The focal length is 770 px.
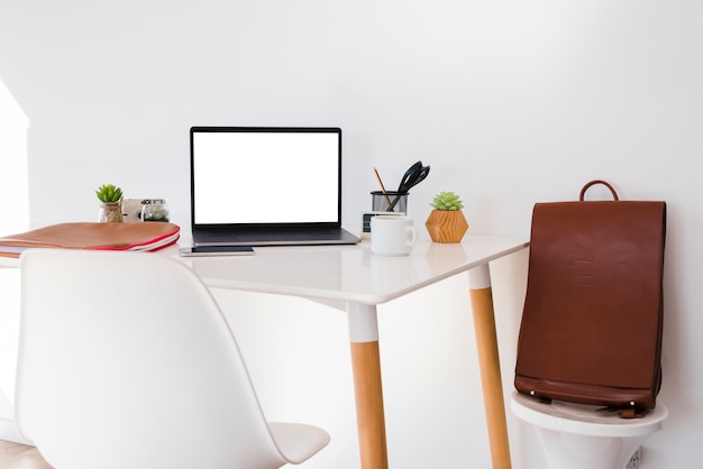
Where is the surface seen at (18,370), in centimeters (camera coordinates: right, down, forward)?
(-46, 19, 106)

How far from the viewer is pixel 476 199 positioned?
5.78 ft

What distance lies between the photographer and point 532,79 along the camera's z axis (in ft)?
5.47

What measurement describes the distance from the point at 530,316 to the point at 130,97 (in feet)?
4.31

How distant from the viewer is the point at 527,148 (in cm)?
169

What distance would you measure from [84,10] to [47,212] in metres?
0.61

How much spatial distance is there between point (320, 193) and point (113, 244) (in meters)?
0.49

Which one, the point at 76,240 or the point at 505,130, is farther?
the point at 505,130

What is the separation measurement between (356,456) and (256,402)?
1.11 meters

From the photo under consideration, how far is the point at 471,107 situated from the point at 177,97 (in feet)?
2.76

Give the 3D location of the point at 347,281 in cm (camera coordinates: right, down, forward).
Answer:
(-1, 7, 109)

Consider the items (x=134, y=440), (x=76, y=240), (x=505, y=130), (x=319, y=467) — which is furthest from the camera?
(x=319, y=467)

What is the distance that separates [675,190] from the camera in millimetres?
1526

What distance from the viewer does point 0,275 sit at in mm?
2492

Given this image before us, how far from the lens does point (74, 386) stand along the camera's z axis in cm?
102

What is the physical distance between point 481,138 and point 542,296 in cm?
41

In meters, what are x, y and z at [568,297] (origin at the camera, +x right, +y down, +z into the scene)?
(0.42, 0.12, 1.51)

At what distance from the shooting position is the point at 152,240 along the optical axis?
1393 mm

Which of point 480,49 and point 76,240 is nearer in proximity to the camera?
point 76,240

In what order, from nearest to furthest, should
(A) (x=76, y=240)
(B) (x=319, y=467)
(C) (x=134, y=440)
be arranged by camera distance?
1. (C) (x=134, y=440)
2. (A) (x=76, y=240)
3. (B) (x=319, y=467)

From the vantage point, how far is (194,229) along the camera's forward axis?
1661mm

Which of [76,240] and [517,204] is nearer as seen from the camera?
[76,240]

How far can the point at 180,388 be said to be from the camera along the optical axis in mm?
972
